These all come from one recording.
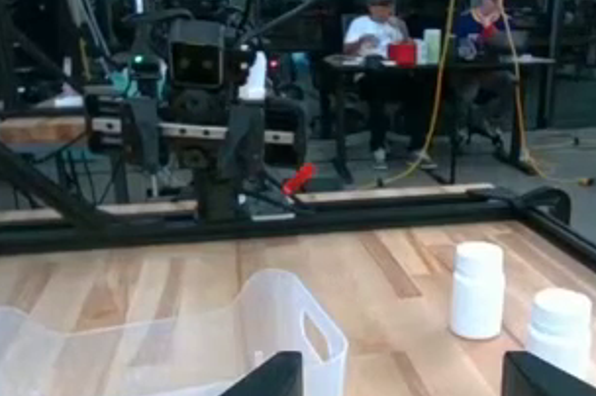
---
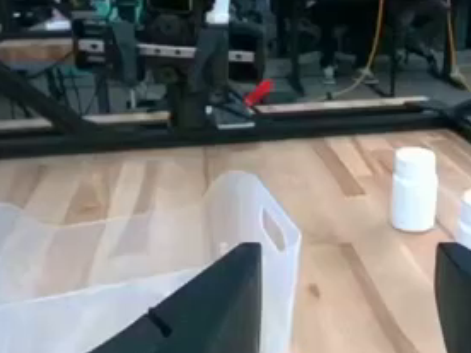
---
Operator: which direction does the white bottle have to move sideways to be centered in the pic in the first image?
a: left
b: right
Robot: a
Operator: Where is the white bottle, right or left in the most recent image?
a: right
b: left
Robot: a
